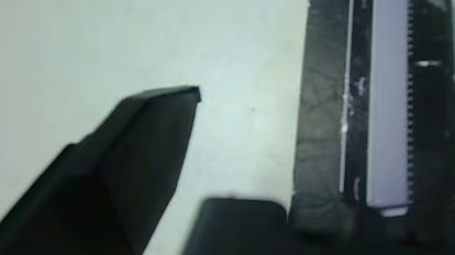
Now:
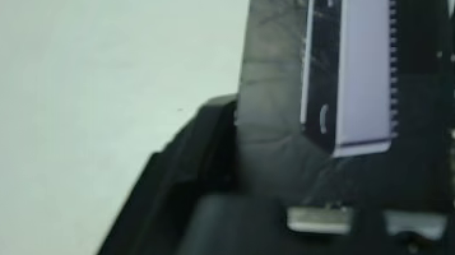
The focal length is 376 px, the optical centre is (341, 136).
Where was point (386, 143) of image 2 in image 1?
moved
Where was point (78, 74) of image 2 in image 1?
out of view
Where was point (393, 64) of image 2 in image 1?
moved
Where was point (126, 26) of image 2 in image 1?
out of view
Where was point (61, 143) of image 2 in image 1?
[85, 6]
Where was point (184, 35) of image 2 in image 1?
out of view
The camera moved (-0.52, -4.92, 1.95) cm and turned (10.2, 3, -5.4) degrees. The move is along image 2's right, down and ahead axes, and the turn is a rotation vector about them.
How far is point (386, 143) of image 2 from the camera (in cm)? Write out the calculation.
In image 1: it moved, so can't triangulate
Estimated depth ≈ 9.1 cm
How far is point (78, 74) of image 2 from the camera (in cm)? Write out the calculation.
In image 1: out of view, so can't triangulate
Estimated depth ≈ 19.9 cm
